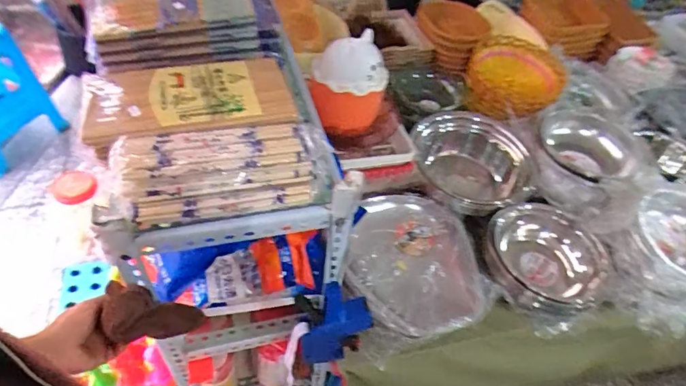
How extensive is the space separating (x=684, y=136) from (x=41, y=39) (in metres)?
2.510

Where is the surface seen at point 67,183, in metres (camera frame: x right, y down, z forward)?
(-0.802, -0.027, 1.327)

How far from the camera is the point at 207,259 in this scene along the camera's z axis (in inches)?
28.69

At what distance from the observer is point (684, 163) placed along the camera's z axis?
1.308 metres

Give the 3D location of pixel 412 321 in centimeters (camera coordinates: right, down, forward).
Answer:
(13.2, 24.3, 86.2)

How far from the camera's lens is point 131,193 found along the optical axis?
0.549m

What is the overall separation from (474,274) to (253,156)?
56.9 centimetres

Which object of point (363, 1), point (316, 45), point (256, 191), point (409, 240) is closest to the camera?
point (256, 191)

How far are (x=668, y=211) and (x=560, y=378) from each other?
506 mm

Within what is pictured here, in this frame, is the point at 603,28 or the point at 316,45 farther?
the point at 603,28

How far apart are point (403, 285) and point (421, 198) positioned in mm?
241

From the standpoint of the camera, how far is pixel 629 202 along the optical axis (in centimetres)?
104.3

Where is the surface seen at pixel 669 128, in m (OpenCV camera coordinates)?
(1.023, -0.202, 1.431)

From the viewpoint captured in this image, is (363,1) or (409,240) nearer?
(409,240)

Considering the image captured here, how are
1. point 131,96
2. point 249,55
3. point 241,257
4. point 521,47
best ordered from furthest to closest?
point 521,47 > point 241,257 > point 249,55 > point 131,96

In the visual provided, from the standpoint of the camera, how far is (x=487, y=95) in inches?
51.95

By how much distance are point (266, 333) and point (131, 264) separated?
1.144 feet

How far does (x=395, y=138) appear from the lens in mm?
1077

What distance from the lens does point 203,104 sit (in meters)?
0.636

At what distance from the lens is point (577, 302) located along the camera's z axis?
946 mm

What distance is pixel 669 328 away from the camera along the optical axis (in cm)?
96.5

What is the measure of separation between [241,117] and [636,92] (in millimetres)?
1420
